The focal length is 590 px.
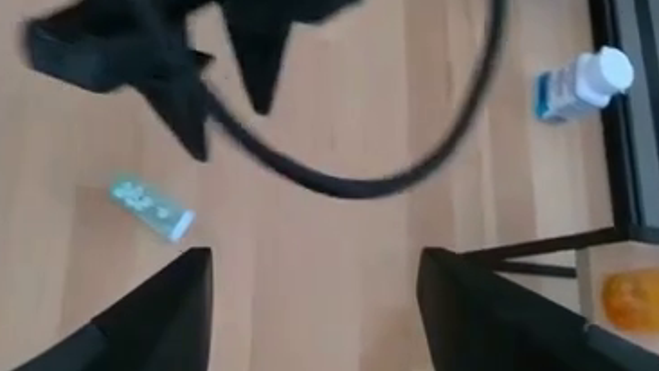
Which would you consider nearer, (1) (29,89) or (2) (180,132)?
(2) (180,132)

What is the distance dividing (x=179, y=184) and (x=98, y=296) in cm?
10.4

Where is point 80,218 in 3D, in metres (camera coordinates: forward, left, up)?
(0.409, 0.184, -0.025)

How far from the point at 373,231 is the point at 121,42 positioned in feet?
1.099

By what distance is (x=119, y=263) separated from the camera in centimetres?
41.4

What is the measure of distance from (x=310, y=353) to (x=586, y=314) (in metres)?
0.197

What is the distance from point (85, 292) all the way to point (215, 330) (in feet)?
0.328

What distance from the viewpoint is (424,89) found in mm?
573

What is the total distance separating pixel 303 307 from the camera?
0.468 meters

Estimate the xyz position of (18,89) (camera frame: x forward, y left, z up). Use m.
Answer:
(0.411, 0.233, 0.072)

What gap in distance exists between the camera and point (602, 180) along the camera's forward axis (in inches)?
25.24

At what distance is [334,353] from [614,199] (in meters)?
0.354

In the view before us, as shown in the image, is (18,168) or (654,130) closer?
(18,168)

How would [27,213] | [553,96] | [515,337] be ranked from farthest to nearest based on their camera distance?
[553,96]
[27,213]
[515,337]

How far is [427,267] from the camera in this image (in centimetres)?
10.6

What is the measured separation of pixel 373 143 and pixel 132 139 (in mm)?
214

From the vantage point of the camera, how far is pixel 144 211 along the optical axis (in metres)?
0.428

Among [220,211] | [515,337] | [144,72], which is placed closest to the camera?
[515,337]

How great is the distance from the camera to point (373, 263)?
1.656 ft

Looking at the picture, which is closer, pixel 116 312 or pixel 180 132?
pixel 116 312

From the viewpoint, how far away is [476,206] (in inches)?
22.25

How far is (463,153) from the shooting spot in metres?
0.574

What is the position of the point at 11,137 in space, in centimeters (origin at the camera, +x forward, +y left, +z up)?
(40.1, 23.3, 3.5)
